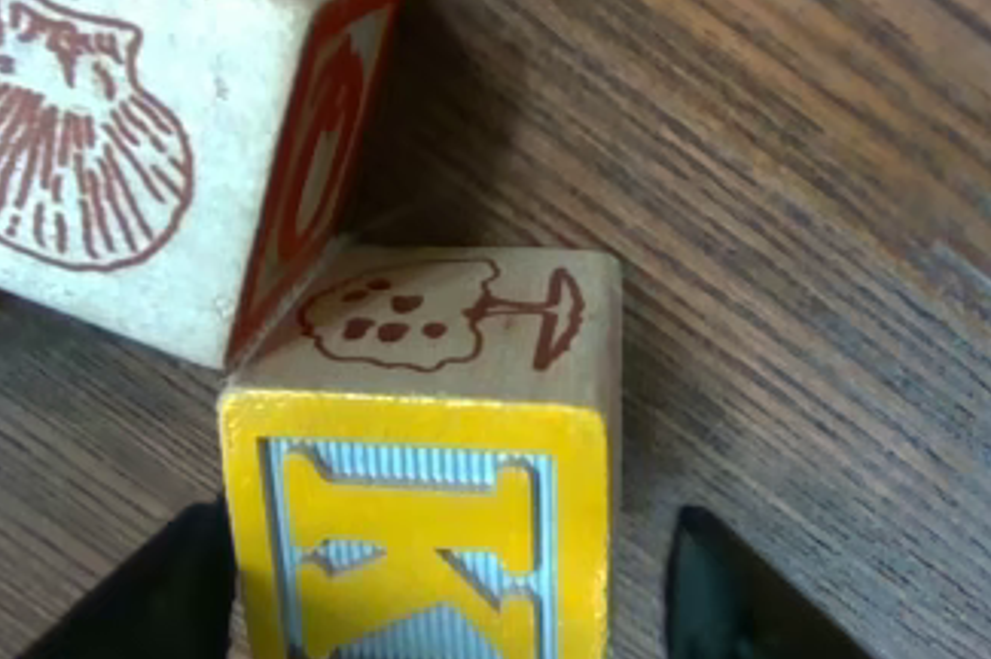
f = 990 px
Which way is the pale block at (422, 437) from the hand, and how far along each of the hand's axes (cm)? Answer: left 0.2, then up 2.5, then back 1.4
